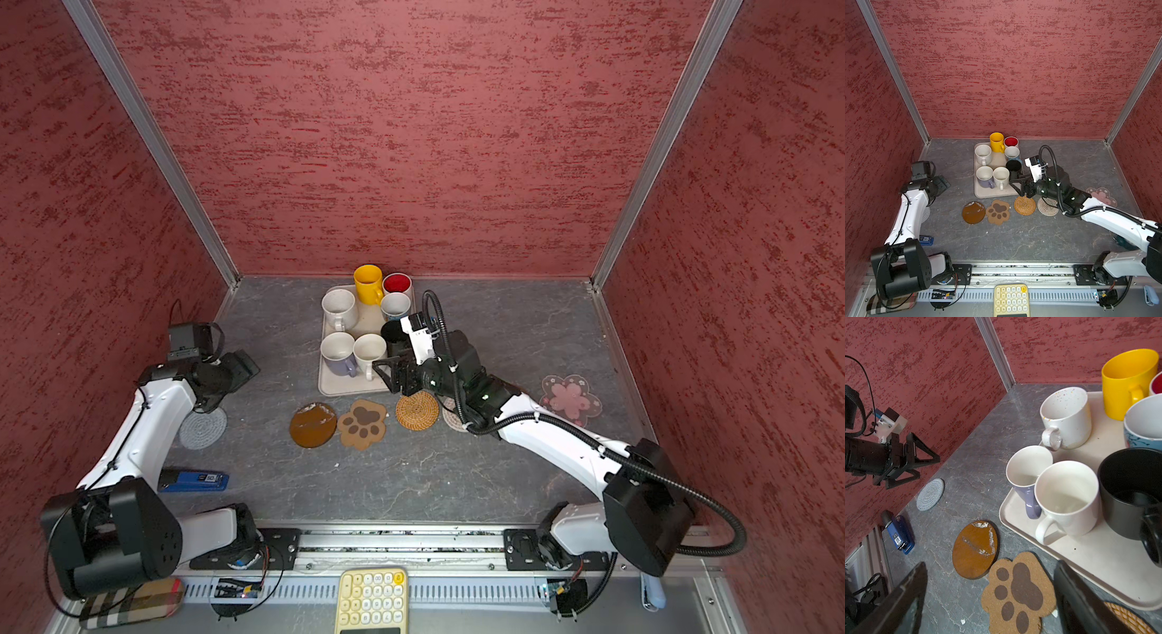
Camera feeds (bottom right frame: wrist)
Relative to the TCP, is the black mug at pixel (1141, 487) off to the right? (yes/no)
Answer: Yes
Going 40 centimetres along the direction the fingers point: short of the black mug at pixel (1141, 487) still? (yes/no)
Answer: No
